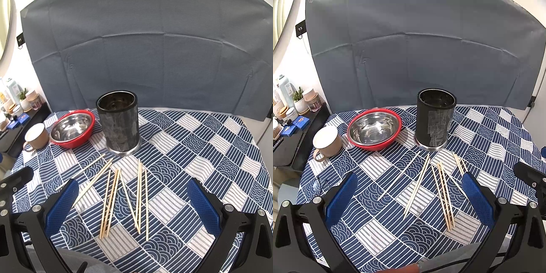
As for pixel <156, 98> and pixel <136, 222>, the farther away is pixel <156, 98>.
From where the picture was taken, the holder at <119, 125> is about 32.8 cm away.
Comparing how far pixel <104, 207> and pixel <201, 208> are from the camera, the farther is pixel <104, 207>.
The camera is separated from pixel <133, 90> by 51.5 cm.
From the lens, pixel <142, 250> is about 21.5 cm away.
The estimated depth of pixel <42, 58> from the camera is 41.0 cm.
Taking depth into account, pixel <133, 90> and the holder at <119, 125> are 24.5 cm apart.
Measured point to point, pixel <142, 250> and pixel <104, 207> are 14.3 cm apart.
